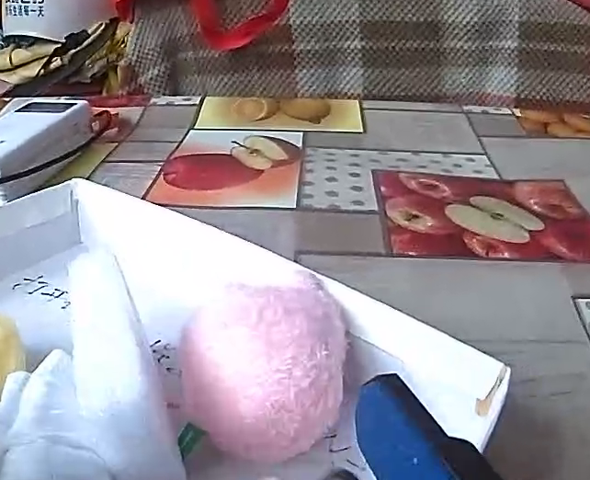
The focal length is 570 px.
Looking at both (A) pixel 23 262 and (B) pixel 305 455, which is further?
(A) pixel 23 262

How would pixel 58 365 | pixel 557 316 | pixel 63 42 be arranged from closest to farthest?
1. pixel 58 365
2. pixel 557 316
3. pixel 63 42

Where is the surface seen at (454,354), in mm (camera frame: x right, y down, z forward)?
(57, 39, 191)

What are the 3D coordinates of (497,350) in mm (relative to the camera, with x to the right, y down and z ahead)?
(99, 51, 255)

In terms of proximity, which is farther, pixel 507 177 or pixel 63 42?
pixel 63 42

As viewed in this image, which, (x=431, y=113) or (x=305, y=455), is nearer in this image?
(x=305, y=455)

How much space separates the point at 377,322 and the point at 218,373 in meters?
0.063

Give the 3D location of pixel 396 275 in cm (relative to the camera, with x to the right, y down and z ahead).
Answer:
(5.6, 1.9, 30.7)

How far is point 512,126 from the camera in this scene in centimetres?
51.8

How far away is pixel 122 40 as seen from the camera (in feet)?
2.446

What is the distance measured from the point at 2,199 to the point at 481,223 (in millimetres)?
319

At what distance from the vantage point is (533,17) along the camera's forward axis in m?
0.593

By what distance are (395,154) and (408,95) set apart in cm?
24.3

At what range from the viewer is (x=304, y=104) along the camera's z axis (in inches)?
21.79

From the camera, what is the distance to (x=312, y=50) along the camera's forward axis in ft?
2.161

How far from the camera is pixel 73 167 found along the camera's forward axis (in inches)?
16.63

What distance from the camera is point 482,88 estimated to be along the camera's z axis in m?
0.649

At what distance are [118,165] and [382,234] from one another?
21.7cm

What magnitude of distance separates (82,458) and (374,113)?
1.496ft

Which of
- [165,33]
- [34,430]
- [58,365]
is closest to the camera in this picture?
[34,430]

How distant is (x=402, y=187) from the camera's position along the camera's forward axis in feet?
1.322

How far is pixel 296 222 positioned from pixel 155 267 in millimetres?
111

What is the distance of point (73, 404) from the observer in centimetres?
15.8
